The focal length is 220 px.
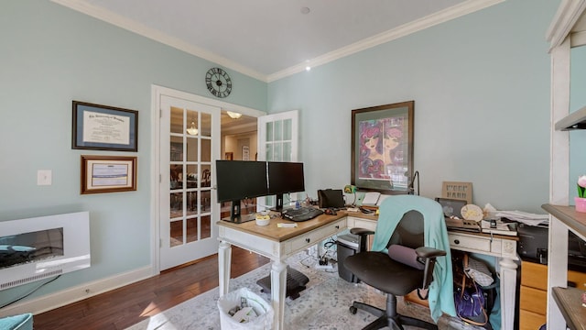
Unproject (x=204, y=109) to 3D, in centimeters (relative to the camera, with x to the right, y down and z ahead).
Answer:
(-118, -74, 299)

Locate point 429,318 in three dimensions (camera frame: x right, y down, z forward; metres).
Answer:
(1.10, 1.23, 1.80)

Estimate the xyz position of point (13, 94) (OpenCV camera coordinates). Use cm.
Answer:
(-223, -56, 179)

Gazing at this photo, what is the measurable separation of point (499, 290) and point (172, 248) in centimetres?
320

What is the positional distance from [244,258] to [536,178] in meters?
3.08

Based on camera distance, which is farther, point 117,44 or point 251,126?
point 251,126

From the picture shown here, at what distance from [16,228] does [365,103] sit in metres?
3.42

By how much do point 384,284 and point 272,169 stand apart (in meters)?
1.28

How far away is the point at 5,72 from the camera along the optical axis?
1755 mm

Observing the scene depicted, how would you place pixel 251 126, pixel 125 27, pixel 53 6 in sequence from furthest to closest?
pixel 251 126
pixel 125 27
pixel 53 6

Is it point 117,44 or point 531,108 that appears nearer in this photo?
point 531,108

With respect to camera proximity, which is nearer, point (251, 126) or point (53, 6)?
point (53, 6)

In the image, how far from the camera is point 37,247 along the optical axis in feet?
5.98

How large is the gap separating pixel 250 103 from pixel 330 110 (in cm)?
130

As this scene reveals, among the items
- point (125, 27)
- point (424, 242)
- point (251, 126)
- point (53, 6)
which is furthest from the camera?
point (251, 126)

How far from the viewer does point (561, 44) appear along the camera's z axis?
0.86 m

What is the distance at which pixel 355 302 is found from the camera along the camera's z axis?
1.88 metres

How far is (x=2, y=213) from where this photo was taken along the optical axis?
1.75 m

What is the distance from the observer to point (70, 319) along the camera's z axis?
5.90 feet

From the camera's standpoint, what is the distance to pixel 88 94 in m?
2.12

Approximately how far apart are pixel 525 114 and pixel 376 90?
1.31 m

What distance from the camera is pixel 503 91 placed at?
1938 mm

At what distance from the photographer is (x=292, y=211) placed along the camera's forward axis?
2051 mm
